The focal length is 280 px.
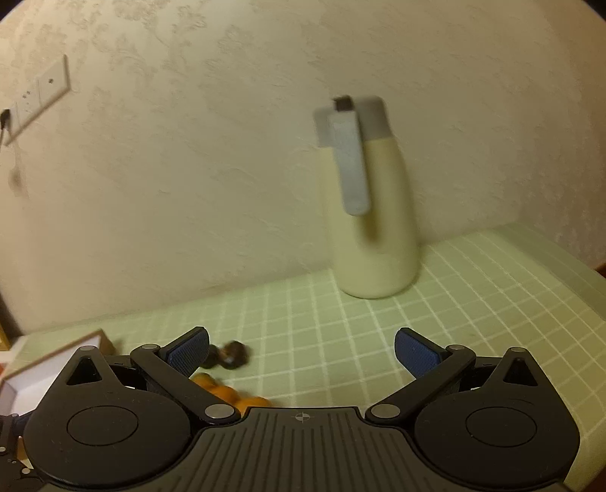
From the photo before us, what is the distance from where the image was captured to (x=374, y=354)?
308 mm

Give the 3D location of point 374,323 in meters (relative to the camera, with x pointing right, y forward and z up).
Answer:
(0.093, 0.352, -0.081)

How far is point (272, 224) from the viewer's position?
0.48 m

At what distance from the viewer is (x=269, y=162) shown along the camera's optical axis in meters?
0.44

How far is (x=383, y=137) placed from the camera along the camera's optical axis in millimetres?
308

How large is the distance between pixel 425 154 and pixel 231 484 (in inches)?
20.32

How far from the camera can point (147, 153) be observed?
40.7cm

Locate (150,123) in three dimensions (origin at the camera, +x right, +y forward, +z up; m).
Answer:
(-0.255, 0.385, 0.229)

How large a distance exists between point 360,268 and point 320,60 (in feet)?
1.08

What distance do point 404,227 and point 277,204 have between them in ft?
0.71

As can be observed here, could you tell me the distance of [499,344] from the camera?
258mm

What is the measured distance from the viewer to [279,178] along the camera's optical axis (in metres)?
0.45

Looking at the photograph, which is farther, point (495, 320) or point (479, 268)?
point (479, 268)

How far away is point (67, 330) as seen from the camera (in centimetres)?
49.4

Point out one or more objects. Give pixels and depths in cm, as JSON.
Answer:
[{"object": "dark fruits", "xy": [229, 355], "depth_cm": 32.9}]

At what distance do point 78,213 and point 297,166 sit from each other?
446mm

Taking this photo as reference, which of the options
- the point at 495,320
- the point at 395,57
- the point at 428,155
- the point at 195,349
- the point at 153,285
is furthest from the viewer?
the point at 153,285

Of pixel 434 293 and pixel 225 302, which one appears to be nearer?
pixel 434 293
